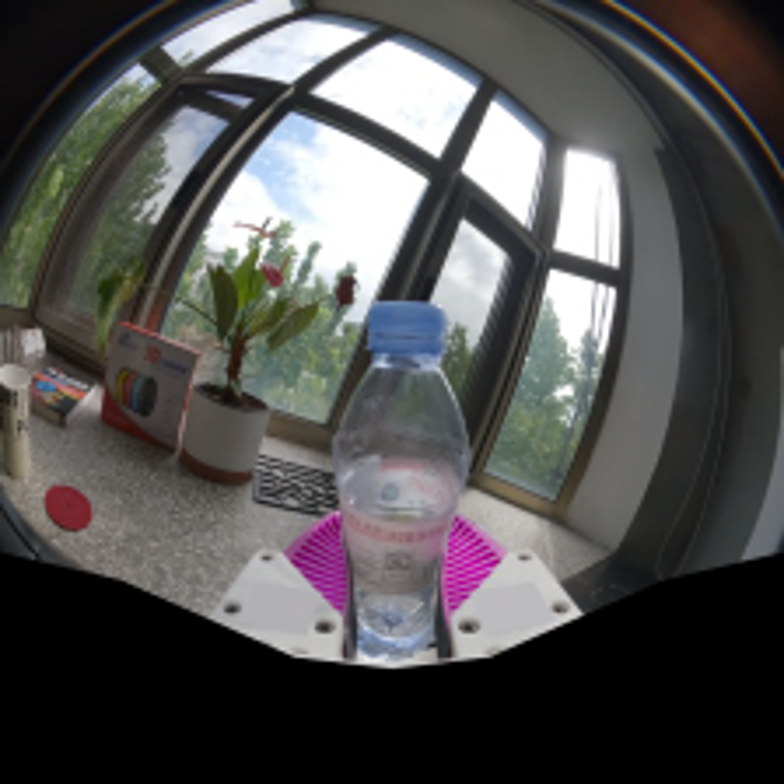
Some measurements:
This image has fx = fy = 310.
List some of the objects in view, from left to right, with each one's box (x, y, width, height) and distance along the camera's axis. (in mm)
green potted plant: [98, 242, 259, 241]; 472 mm
white cardboard box: [102, 322, 98, 126]; 449 mm
white plant pot: [178, 385, 92, 98]; 474 mm
black patterned mat: [252, 455, 88, 59]; 605 mm

